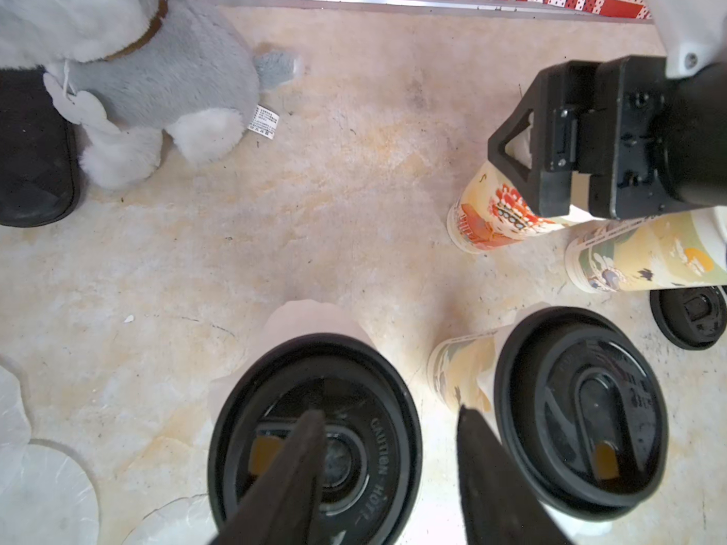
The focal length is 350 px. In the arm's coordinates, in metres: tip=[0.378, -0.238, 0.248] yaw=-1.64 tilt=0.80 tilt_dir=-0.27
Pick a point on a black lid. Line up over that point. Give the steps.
Black lid: pixel (381, 451)
Spot straight below the gripper: (364, 403)
Error right in the picture ~ 0.007 m
Error up in the picture ~ -0.017 m
Picture right, in the arm's axes = (cos(yaw), sin(yaw)) = (cos(-1.64), sin(-1.64)) = (-0.069, -0.998)
Picture up, in the arm's axes = (-sin(yaw), cos(yaw)) = (0.998, -0.069)
Move = error right * picture right + error up * picture up = 0.007 * (-0.069, -0.998) + (-0.017) * (0.998, -0.069) = (-0.017, -0.006) m
Goal = tip + move = (0.378, -0.238) + (-0.017, -0.006) = (0.361, -0.244) m
Length of the move = sqrt((-0.017)**2 + (-0.006)**2) = 0.018 m
Lined up to begin with (within 0.02 m)? 0.018 < 0.02, so yes
